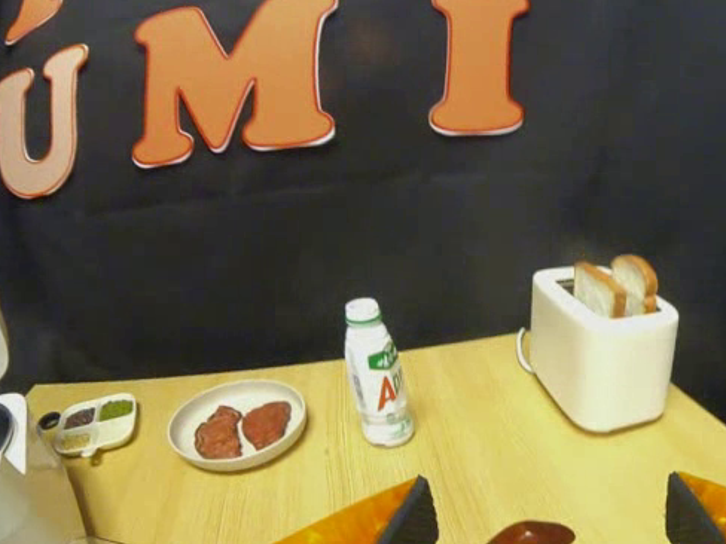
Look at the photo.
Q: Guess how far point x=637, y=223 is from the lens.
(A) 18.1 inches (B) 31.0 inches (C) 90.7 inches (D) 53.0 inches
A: (B) 31.0 inches
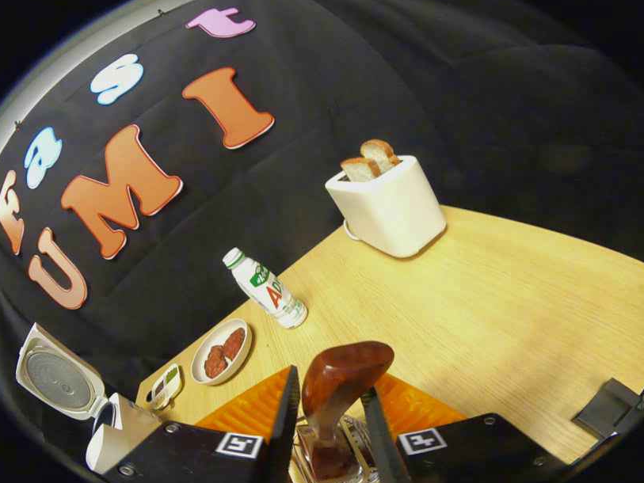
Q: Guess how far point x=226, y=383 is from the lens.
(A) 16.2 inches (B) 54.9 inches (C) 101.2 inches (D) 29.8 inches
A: (A) 16.2 inches
